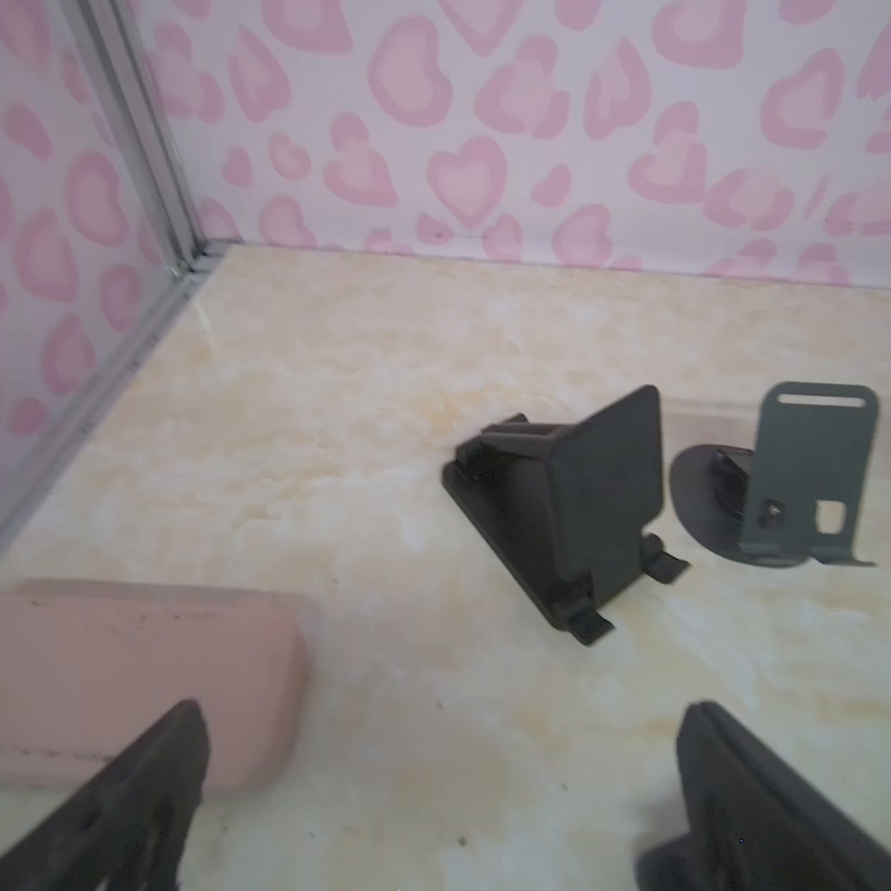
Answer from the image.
How far apart are the jaw tips and the black stand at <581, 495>? In cm, please.
=> roughly 13.6 cm
How far do I shift left or right to line up with the pink case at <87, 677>? In cm, please.
=> Close to 14.6 cm left.
Give the depth of the pink case relative to the camera. In cm, please.
=> 20.8 cm from the camera.
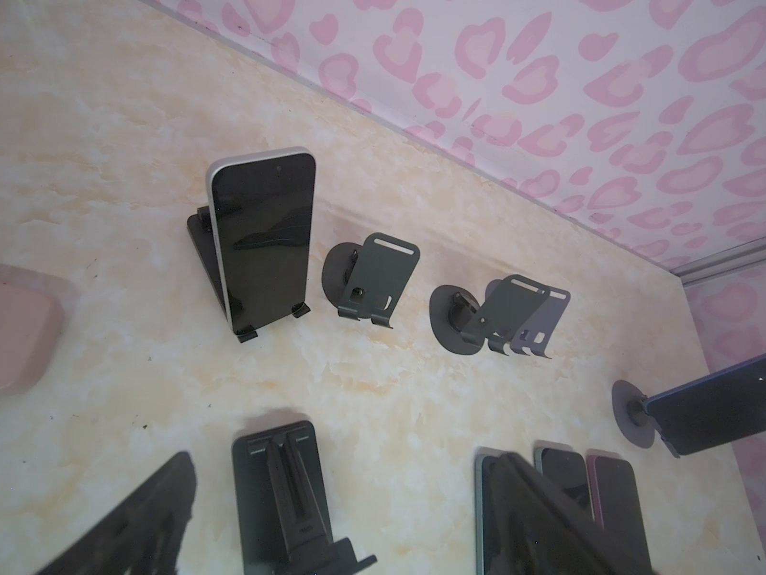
How far apart are the jaw tips and the black phone stand at <198, 236>? In cm, please.
=> roughly 27.2 cm
How far do I shift left or right to line up with the white-edged phone at <264, 238>? In cm, please.
=> Close to 5.3 cm left.
Give the depth of the white-edged phone at <264, 238> relative to the camera. In cm, please.
=> 22.8 cm from the camera.
